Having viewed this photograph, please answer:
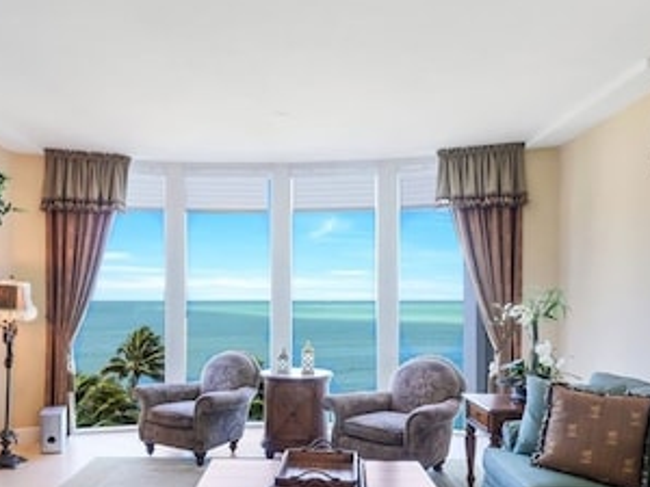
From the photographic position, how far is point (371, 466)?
3234 mm

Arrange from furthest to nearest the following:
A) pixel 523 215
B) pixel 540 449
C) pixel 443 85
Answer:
pixel 523 215 → pixel 443 85 → pixel 540 449

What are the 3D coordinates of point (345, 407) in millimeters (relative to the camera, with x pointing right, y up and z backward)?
(150, -1297, -4717)

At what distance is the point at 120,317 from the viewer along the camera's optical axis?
596 centimetres

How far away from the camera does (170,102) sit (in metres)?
4.24

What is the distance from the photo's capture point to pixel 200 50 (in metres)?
3.40

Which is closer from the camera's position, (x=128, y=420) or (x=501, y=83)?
(x=501, y=83)

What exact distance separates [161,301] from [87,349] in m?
0.87

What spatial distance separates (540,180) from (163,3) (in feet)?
12.5

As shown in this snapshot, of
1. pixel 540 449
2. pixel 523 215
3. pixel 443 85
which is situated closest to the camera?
pixel 540 449

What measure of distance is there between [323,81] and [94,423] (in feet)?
13.3

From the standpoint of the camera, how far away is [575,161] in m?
5.30

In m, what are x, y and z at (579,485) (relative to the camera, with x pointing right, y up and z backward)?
(1.17, -1.13, -2.83)

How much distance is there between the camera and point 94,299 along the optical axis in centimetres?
564

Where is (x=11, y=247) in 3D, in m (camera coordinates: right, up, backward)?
(-2.83, -0.05, -5.38)

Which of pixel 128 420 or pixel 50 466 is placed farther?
pixel 128 420

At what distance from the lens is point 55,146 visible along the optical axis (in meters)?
5.38

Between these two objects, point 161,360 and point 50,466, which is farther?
point 161,360

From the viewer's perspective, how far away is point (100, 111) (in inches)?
174

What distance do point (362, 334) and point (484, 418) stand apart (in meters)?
2.14

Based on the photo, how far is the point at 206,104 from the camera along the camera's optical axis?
14.1 ft

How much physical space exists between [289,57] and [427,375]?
2.68m

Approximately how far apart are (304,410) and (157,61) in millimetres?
2857
